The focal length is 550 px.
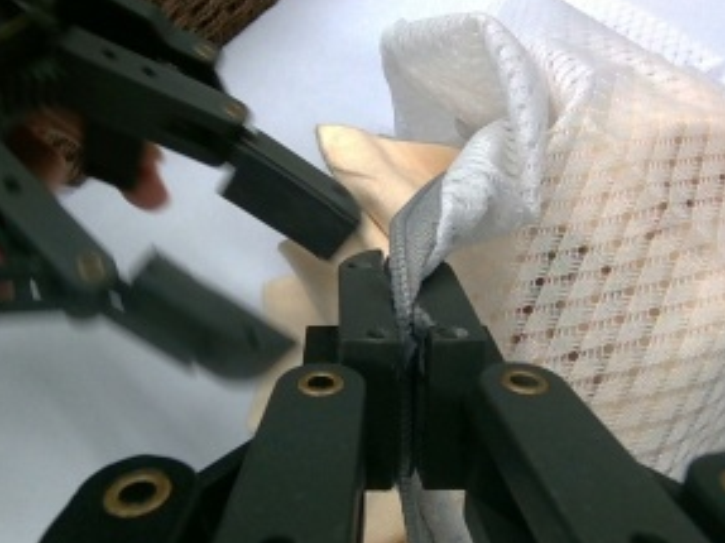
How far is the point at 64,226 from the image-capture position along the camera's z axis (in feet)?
0.385

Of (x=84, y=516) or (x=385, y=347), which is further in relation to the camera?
(x=385, y=347)

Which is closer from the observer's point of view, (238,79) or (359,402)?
(359,402)

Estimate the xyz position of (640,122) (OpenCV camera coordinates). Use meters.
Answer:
(0.080, -0.043, 0.158)

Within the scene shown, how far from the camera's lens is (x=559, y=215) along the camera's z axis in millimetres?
150

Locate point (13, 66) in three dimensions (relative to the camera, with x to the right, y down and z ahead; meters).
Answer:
(-0.084, -0.049, 0.131)

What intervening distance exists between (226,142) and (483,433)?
0.380 feet

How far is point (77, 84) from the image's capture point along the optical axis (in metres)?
0.141

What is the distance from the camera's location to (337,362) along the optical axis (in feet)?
0.286

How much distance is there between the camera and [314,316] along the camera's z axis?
0.244 m

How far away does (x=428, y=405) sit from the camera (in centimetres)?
7.9

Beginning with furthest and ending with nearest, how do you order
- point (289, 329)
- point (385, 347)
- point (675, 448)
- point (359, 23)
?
point (359, 23) > point (289, 329) > point (675, 448) > point (385, 347)

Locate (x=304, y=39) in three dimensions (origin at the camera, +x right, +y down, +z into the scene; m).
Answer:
(-0.038, -0.152, 0.360)

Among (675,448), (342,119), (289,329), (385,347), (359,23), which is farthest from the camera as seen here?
(359,23)

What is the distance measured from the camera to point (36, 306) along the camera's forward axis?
0.118 m

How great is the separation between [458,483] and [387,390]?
0.71 inches

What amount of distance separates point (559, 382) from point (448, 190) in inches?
1.90

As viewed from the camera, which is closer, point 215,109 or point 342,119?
point 215,109

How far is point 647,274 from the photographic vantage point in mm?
146

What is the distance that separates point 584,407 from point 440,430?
0.069 feet

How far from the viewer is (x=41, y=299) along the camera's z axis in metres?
0.117

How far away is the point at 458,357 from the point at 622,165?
0.105 meters

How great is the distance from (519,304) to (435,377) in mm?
70
